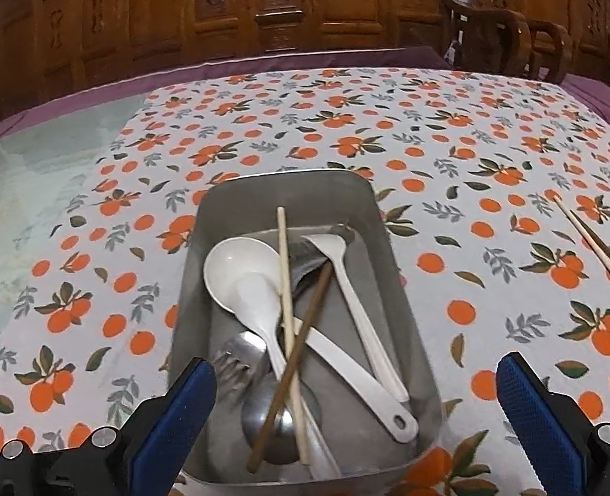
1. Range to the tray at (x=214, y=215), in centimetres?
27 centimetres
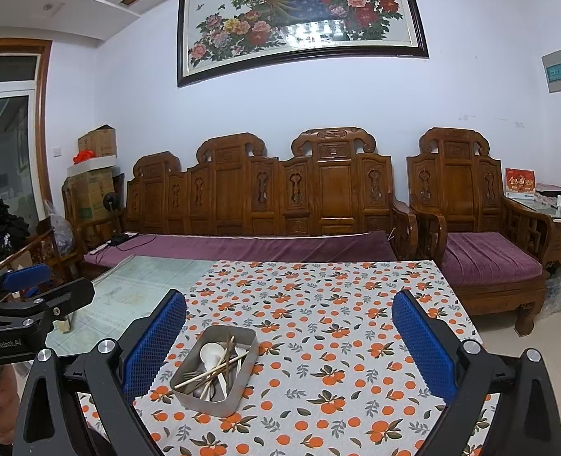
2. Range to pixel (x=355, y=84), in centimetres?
137 centimetres
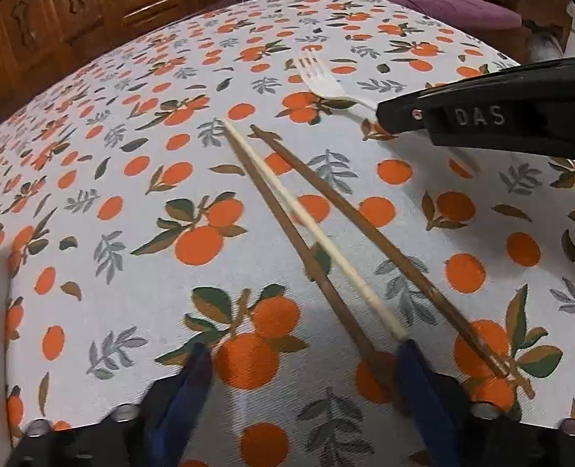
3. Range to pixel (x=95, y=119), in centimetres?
30 centimetres
